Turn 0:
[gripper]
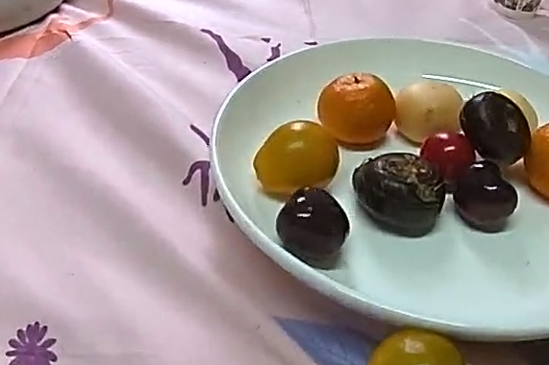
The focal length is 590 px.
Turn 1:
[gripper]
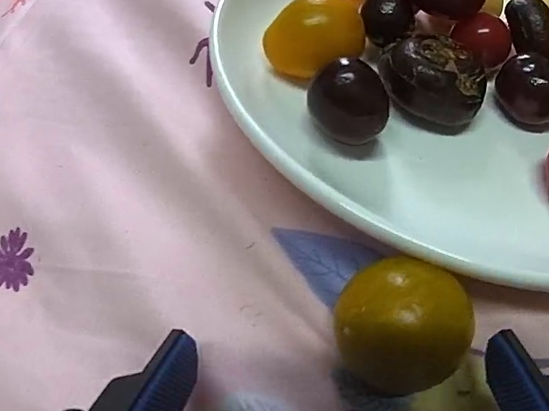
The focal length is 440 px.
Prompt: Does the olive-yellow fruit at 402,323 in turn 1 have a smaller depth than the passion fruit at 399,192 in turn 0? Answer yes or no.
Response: Yes

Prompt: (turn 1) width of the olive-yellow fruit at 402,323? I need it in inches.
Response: 1.5

